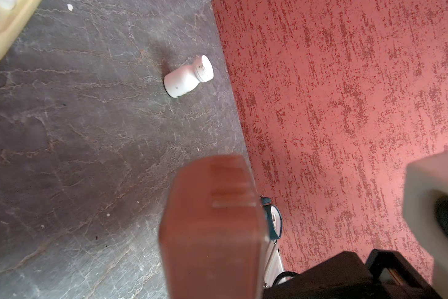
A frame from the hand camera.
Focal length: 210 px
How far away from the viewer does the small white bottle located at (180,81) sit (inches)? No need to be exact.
12
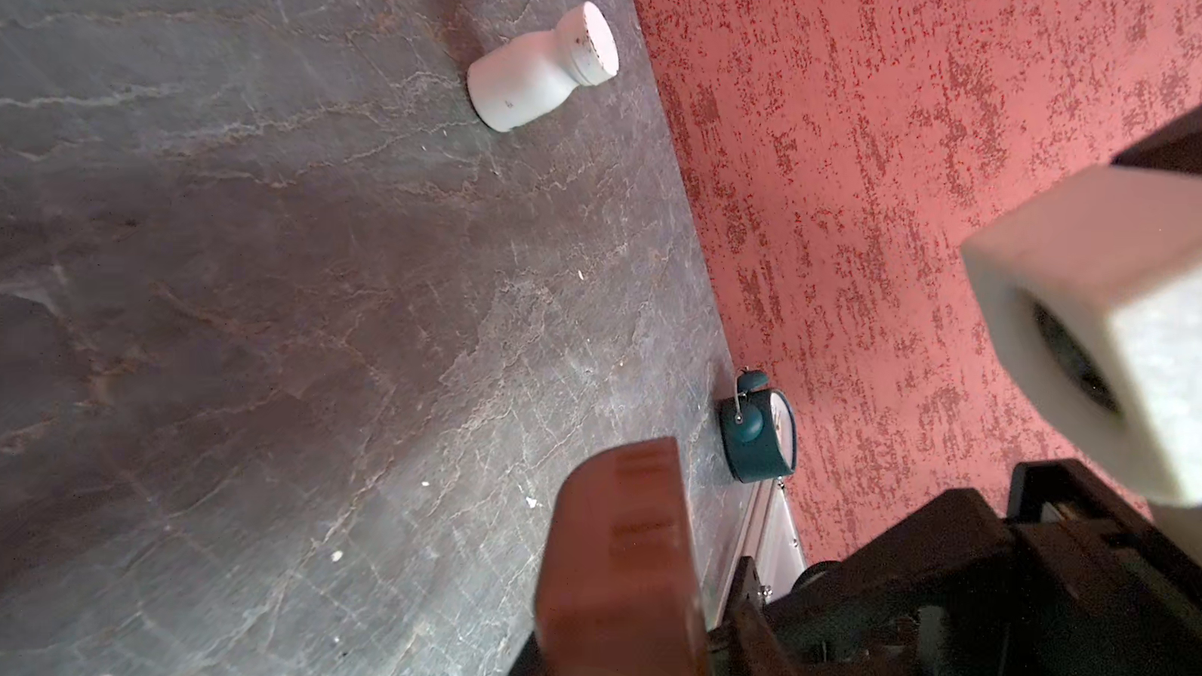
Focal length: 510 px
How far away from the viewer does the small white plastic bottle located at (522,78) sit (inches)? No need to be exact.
10
